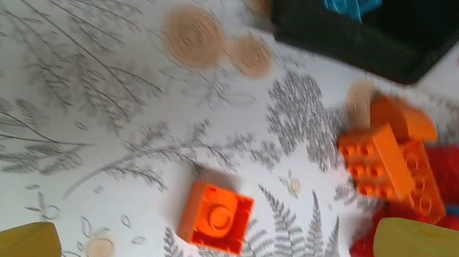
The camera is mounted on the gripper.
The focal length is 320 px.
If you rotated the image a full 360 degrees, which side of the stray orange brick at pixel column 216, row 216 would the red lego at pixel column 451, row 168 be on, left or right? right
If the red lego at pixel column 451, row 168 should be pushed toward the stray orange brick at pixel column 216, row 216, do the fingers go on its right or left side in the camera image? right
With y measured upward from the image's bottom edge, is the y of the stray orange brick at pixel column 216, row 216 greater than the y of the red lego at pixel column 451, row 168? no
